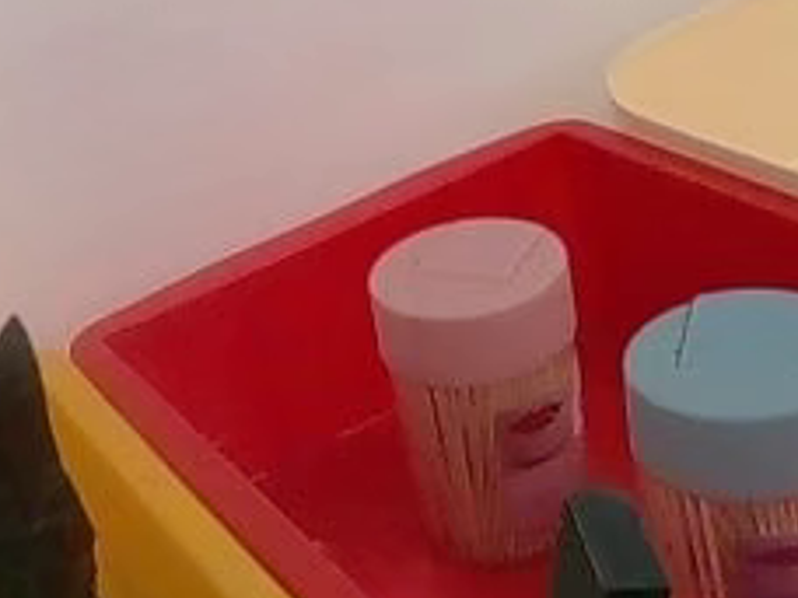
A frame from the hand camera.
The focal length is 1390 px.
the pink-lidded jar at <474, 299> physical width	46 millimeters
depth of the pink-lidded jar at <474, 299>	333 millimeters
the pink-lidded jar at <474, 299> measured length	90 millimeters
